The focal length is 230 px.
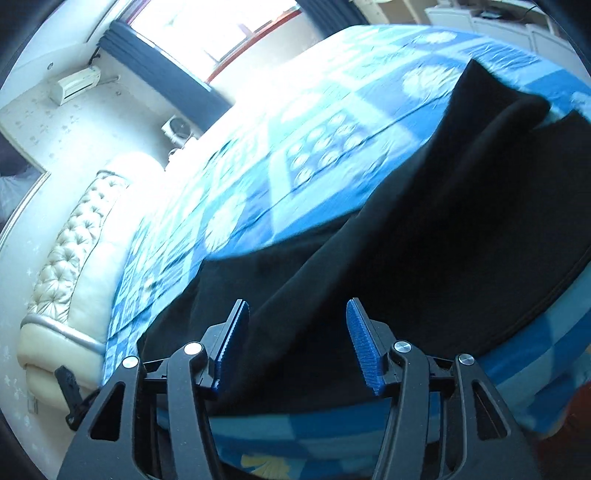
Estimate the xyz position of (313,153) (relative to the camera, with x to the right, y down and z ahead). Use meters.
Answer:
(0.022, -0.154, 0.349)

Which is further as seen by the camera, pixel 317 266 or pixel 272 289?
pixel 272 289

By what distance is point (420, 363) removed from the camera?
0.064 m

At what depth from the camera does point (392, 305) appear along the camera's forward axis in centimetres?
16.2

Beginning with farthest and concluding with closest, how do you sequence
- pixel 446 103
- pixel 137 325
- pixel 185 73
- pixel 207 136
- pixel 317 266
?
pixel 185 73, pixel 207 136, pixel 137 325, pixel 446 103, pixel 317 266

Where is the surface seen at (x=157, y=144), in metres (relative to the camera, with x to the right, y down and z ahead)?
(-1.694, -1.228, 2.118)

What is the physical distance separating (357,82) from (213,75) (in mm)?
2895

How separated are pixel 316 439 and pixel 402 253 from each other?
0.581ft

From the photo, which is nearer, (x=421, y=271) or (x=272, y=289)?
(x=421, y=271)

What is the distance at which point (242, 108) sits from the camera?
40.39 inches

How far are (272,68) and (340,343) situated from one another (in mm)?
3211

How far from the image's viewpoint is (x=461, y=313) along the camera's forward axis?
12.7 centimetres

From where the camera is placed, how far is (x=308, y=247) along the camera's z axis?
0.774 ft

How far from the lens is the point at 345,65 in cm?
50.3

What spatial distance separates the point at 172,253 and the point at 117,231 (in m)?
1.007

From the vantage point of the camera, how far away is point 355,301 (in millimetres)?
109

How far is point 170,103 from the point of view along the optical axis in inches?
88.35

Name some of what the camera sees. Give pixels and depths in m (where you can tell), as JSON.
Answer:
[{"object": "pants", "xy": [425, 240], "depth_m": 0.161}, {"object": "tufted cream headboard", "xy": [63, 266]}]
